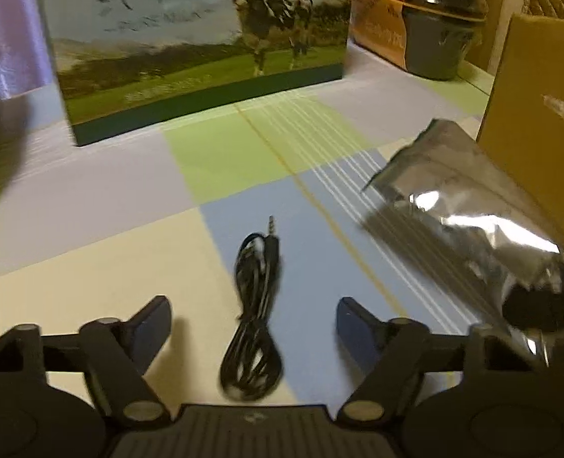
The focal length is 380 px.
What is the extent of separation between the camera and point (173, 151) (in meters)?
0.269

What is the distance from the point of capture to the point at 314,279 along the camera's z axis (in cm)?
19.9

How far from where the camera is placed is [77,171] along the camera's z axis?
0.818 feet

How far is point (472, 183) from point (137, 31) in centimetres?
24.1

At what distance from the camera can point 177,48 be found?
25.9cm

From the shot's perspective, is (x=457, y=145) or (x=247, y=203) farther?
(x=247, y=203)

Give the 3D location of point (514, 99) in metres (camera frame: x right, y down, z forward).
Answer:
(0.172, -0.092, 0.226)

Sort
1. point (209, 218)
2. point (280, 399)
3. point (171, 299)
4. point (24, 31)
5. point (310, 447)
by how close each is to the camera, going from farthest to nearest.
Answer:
1. point (24, 31)
2. point (209, 218)
3. point (171, 299)
4. point (280, 399)
5. point (310, 447)

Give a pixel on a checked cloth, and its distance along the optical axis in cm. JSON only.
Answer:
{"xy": [119, 204], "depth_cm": 22.8}

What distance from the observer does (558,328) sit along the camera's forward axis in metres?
0.130

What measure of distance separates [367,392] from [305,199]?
18.0 centimetres

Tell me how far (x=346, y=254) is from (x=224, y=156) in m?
0.117

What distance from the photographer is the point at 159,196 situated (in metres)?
0.235

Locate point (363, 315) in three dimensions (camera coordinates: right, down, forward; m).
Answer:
(0.028, 0.029, 0.123)

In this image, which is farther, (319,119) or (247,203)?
(319,119)

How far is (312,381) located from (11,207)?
0.759 feet

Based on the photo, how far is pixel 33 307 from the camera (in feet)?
0.557

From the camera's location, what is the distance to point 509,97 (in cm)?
22.9

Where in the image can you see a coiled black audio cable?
(253, 335)
